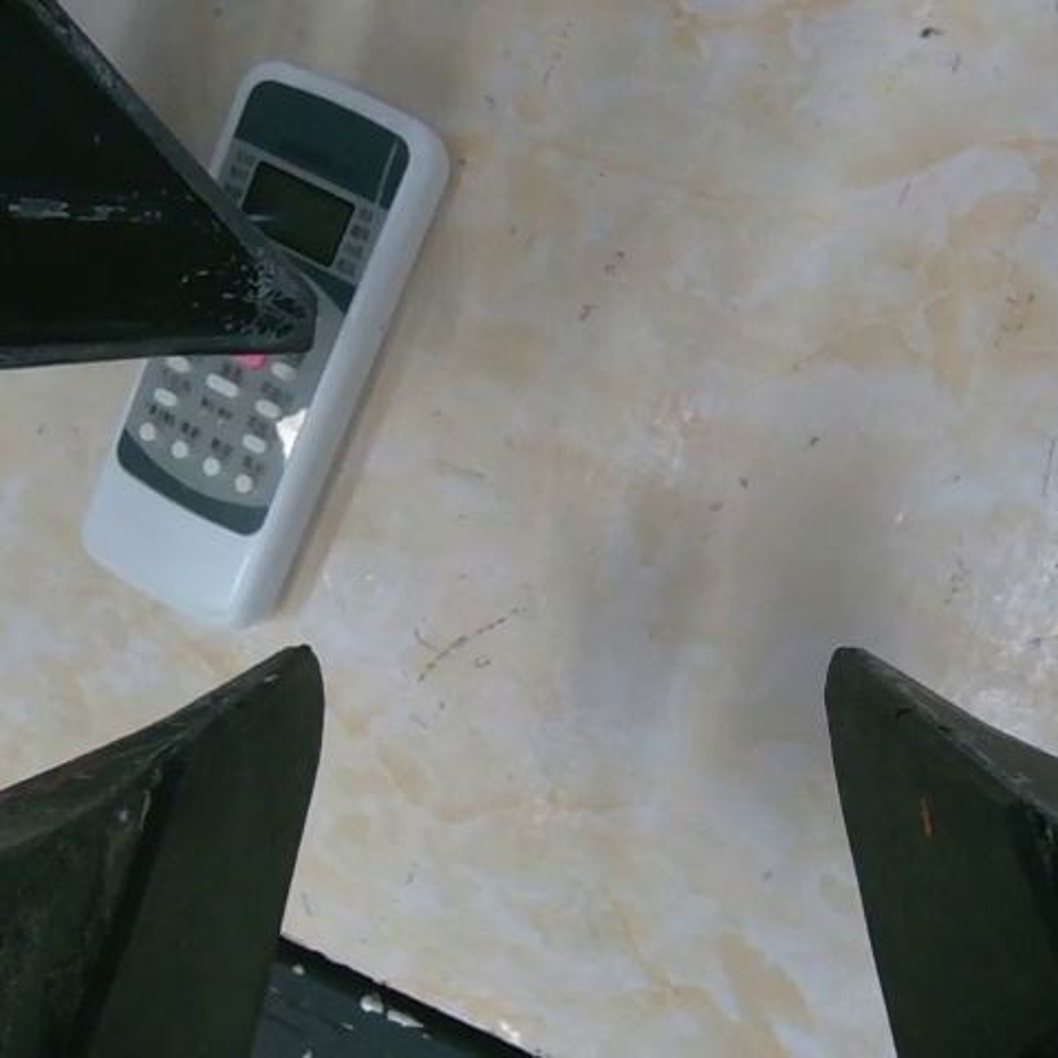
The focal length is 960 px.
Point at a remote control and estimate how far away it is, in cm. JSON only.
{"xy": [329, 166], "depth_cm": 21.9}
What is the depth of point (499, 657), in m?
0.237
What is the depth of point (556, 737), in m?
0.236
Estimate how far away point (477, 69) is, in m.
0.227
